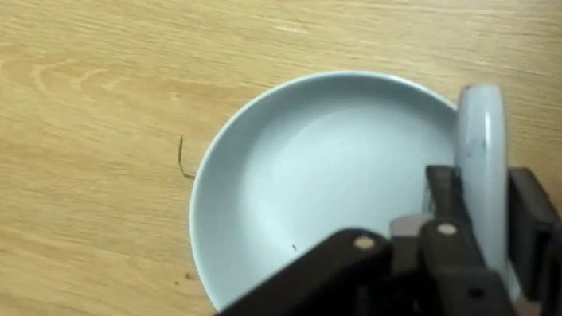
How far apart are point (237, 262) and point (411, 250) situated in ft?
0.80

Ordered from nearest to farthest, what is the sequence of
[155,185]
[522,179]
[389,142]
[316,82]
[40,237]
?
[522,179]
[316,82]
[389,142]
[155,185]
[40,237]

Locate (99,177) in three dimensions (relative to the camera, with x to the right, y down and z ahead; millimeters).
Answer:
(-120, 13, 415)

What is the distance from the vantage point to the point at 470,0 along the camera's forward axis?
32.0 centimetres

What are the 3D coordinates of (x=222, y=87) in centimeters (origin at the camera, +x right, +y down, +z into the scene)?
(-3.6, -4.5, 37.6)

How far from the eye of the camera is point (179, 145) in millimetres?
393

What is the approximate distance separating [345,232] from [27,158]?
14.08 inches

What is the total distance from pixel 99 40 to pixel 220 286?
177 millimetres

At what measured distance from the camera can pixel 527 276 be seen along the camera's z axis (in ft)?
0.46

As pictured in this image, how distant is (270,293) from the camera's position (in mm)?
106

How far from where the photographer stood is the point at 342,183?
361 millimetres

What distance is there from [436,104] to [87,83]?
0.23 m

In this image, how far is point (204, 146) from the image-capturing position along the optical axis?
0.39 metres

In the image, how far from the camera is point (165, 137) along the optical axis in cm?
39.4

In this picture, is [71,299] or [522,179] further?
[71,299]

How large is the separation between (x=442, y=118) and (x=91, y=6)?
234mm

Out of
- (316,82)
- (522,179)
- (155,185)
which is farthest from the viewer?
(155,185)

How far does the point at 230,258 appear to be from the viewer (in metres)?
0.36

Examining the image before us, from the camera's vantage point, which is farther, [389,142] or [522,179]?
[389,142]

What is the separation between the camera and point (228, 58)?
0.37m

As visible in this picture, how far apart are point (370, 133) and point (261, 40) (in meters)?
0.09

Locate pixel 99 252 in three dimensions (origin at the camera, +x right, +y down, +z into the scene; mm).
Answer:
(-124, 66, 428)

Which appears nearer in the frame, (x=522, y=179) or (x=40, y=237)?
(x=522, y=179)
